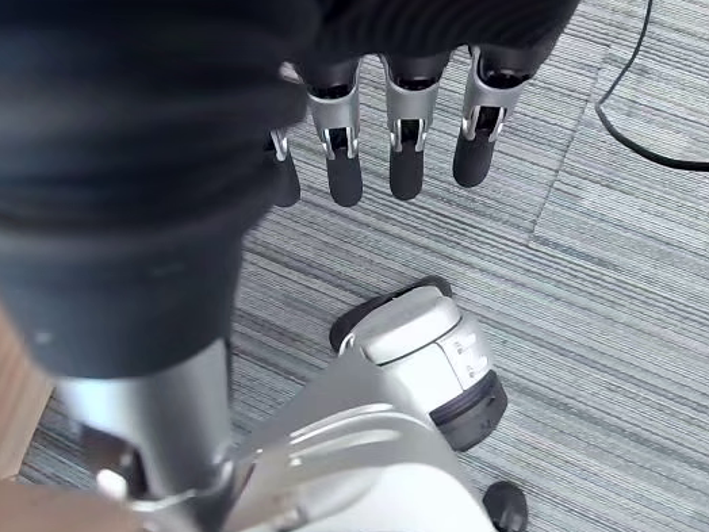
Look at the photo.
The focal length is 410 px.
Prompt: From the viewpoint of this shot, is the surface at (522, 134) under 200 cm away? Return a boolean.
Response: true

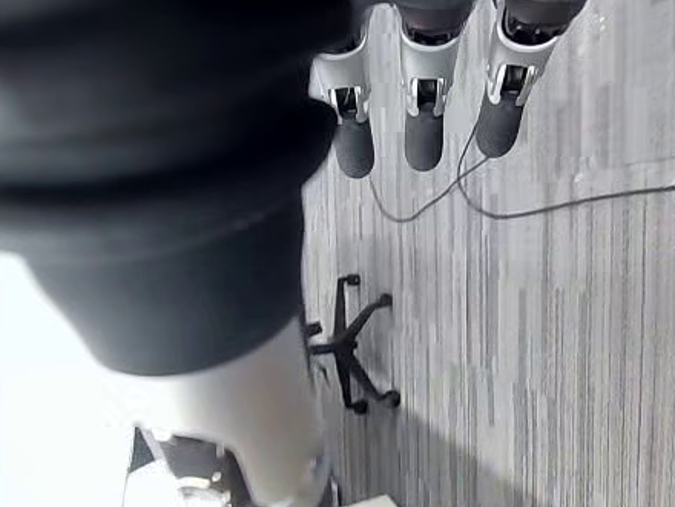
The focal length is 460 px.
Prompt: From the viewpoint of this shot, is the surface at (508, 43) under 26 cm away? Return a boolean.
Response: true

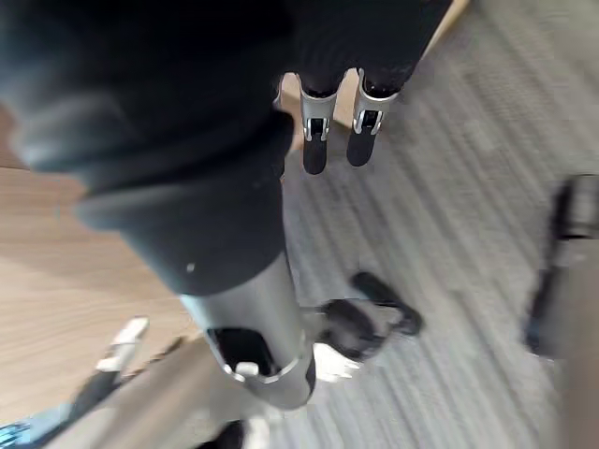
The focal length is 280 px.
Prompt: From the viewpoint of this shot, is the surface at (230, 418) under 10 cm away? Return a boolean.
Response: false

